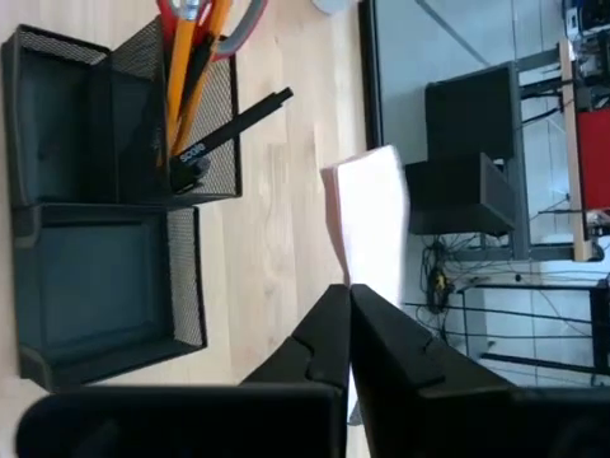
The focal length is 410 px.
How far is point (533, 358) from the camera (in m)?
2.736
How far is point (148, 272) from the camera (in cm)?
31.0
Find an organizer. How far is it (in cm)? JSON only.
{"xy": [84, 89], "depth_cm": 27.7}
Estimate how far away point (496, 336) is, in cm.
290.4
